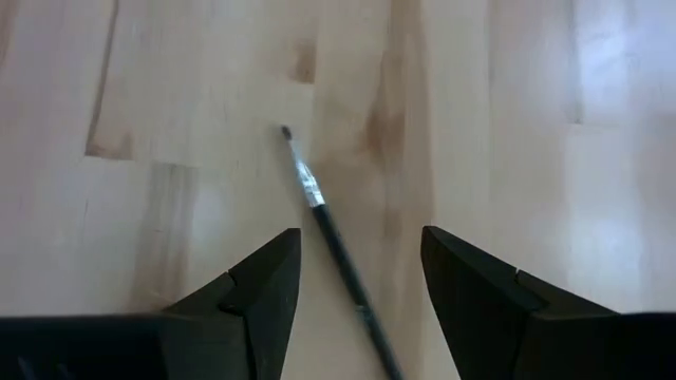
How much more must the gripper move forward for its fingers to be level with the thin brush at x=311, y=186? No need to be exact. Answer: The forward distance from the fingertips along the gripper's pointing direction to the thin brush at x=311, y=186 is 5 centimeters.
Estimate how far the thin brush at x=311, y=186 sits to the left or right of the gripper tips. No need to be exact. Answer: The left/right displacement of the thin brush at x=311, y=186 relative to the tool tip is 2 centimeters left.
